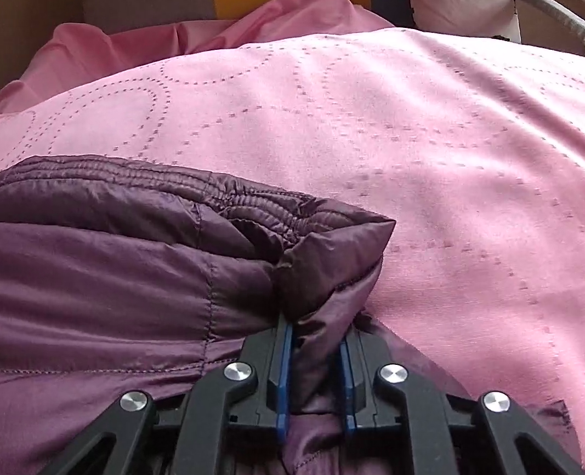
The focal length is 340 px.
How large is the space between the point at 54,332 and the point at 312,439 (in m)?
0.11

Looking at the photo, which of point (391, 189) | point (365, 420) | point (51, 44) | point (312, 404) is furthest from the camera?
point (51, 44)

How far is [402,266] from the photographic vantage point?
0.15 meters

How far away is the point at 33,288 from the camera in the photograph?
116 mm

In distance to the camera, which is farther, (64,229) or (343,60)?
(343,60)

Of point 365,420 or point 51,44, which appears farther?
point 51,44

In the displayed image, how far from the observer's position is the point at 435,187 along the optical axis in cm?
17.2

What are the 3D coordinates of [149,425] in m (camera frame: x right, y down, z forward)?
(-0.033, 0.042, 0.063)

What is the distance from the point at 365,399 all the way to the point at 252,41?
0.77 m

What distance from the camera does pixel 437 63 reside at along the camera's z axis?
241 millimetres

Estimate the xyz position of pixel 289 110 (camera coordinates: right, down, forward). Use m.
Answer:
(-0.002, -0.084, 0.214)

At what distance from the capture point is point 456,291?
0.451 feet

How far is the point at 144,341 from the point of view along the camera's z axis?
11.6 cm

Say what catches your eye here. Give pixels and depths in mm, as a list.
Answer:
- pink bedspread (502, 167): 176 mm
- jacket (54, 267): 119 mm

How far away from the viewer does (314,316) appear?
10.7 cm

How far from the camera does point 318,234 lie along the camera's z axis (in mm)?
114

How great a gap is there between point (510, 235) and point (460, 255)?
1.42 inches

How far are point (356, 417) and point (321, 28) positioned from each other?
75.6 centimetres
